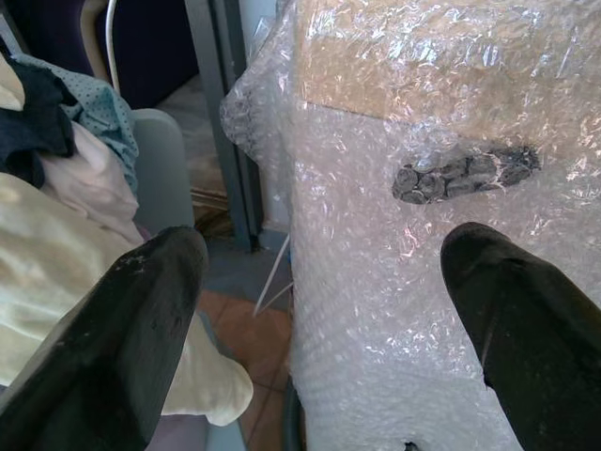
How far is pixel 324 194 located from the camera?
0.194m

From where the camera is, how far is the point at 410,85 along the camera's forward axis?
0.150 metres

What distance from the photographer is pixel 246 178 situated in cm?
90.4

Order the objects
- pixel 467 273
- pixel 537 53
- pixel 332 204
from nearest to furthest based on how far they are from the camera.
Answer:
pixel 467 273 < pixel 537 53 < pixel 332 204

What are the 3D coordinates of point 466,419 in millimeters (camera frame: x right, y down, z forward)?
(97, 118, 227)

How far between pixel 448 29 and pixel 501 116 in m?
0.037

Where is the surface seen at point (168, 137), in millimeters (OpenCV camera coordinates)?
(-160, -101, 441)

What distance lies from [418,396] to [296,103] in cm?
19.1

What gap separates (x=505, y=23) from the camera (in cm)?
12.8

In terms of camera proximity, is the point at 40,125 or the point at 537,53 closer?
the point at 537,53

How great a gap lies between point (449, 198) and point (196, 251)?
0.367 feet

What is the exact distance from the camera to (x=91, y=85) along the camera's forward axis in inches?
13.25

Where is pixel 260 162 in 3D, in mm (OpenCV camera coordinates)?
(-29, -40, 243)

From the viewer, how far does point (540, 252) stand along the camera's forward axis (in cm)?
15.7

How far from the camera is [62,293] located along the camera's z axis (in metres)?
0.213

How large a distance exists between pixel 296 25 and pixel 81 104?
0.838 feet

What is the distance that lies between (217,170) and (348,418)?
88.2 centimetres

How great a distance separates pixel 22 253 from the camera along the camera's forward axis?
198 mm

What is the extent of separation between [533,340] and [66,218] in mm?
245

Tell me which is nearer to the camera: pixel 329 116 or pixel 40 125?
pixel 329 116

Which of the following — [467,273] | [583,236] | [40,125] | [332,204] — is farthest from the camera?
[40,125]

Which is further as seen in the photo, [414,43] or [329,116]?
[329,116]

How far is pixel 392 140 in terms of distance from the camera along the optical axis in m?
0.163
